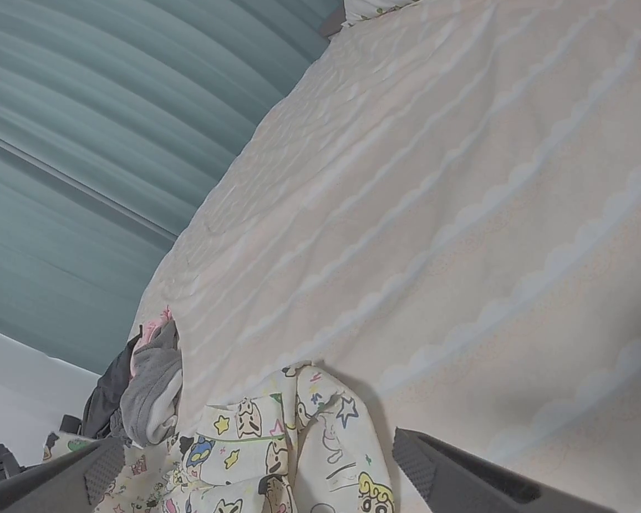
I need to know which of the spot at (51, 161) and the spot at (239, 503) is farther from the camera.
spot at (51, 161)

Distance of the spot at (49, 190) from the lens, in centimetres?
112.8

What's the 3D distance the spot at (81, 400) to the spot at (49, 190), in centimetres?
173.6

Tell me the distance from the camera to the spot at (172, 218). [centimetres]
147.9

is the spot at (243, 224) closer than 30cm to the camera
No.

